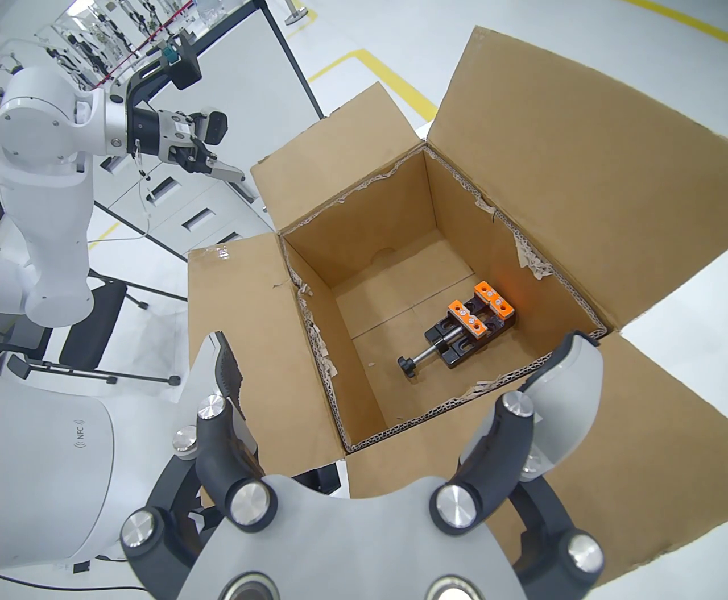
The box located at x=353, y=238 is how far from the camera?
A) 17.3 in B) 33.8 in
Answer: A
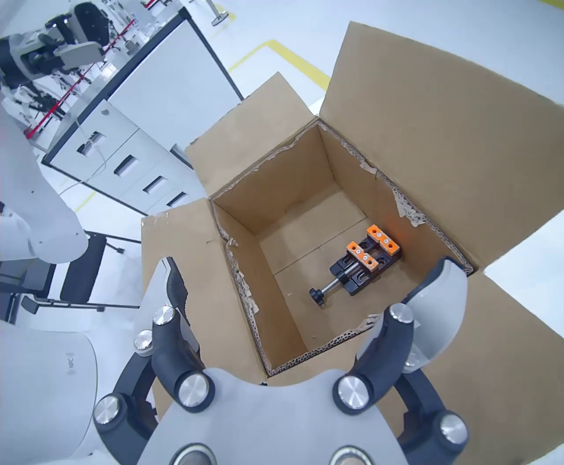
The box located at x=432, y=145 is how far from the camera?
A) 7.6 in B) 15.8 in C) 22.6 in D) 11.0 in
Answer: A
